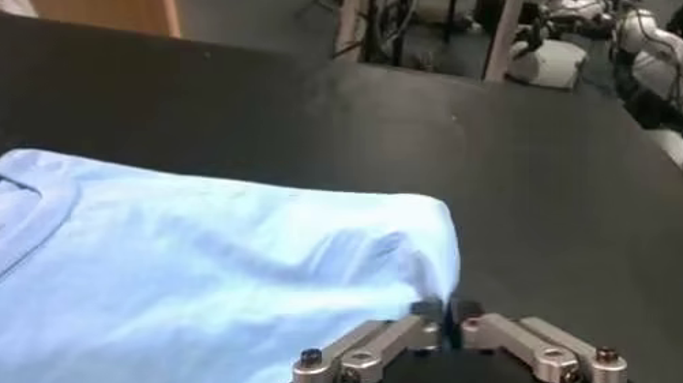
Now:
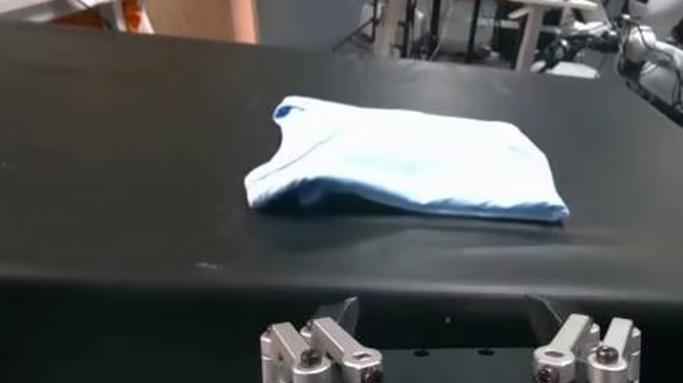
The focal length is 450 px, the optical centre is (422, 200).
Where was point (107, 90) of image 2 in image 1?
out of view
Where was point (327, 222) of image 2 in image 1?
out of view
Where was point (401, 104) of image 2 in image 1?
[264, 151]
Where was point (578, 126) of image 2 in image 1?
[552, 193]
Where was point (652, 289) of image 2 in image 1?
out of view
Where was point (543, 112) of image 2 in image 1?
[499, 164]
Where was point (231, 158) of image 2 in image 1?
out of view
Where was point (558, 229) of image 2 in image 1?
out of view
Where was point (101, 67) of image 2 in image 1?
out of view
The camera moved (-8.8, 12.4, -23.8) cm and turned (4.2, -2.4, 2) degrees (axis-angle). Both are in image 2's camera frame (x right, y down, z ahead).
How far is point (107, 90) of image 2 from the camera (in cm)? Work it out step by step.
Same point in image 1: out of view, so can't triangulate
Depth by eye ≈ 55.4 cm
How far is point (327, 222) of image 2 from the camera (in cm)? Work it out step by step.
Same point in image 1: out of view, so can't triangulate
Depth by eye ≈ 38.3 cm
